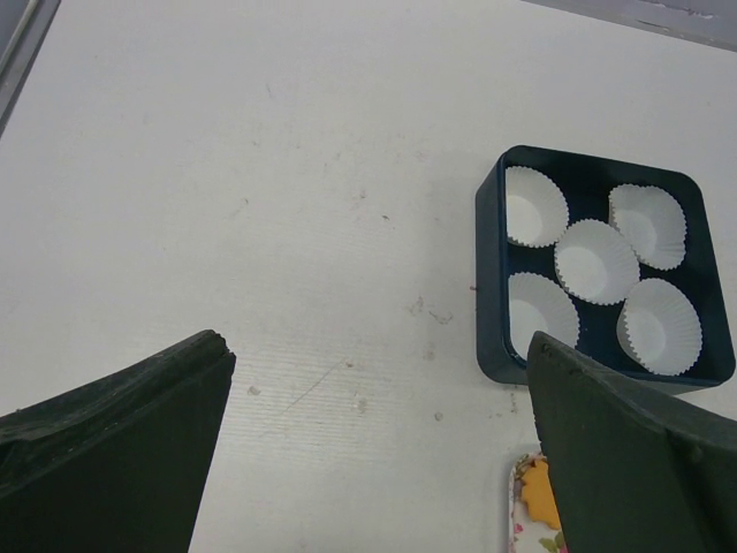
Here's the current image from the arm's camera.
### From this vantage point, how far off is point (580, 279)?
42.9 cm or so.

### From this vantage point, how far off is point (509, 91)?
50.0 cm or so.

### From this vantage point, how far off is point (359, 23)?
50.3 cm or so.

### From this vantage point, how far off is point (265, 296)?
38.7 cm or so.

### From this vantage point, how far off is point (61, 401)?
9.4 cm or so.

### From this vantage point, how far off is point (735, 232)?
47.6 cm or so.

